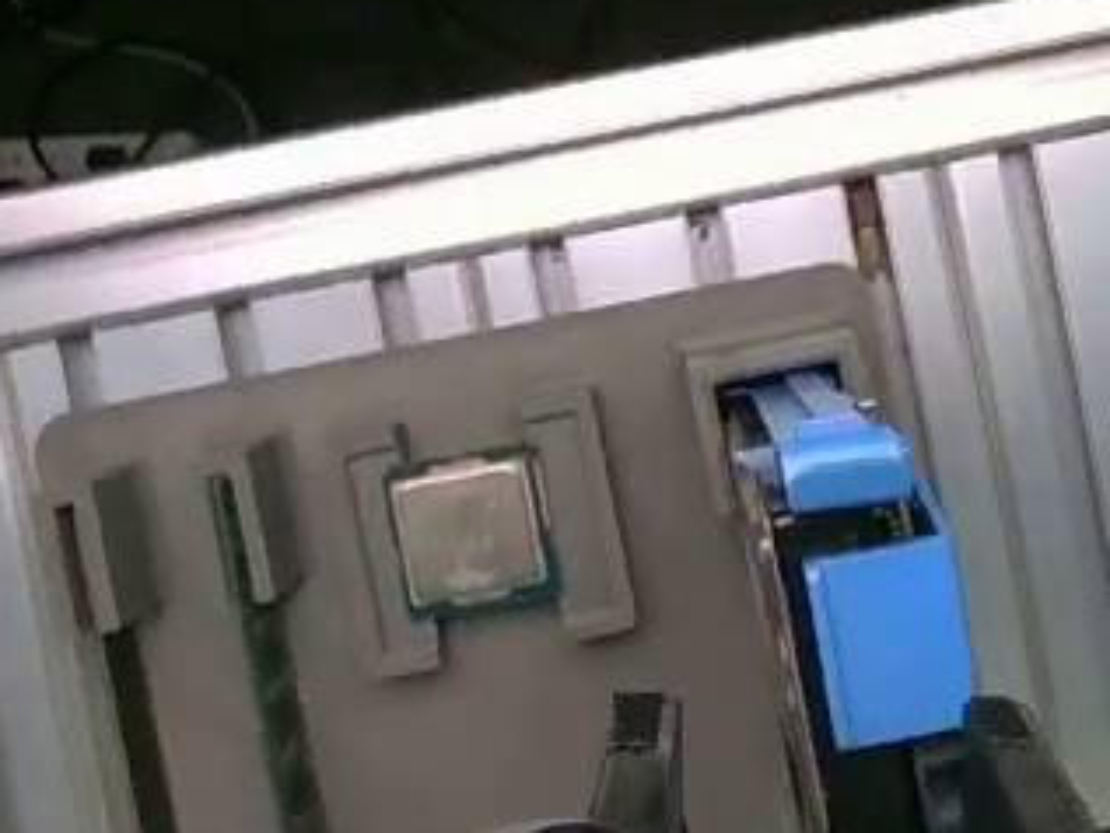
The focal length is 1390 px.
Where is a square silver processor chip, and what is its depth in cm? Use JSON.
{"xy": [470, 516], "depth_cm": 32.6}
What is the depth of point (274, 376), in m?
0.338
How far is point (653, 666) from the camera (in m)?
0.338
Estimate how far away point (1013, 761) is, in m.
0.140
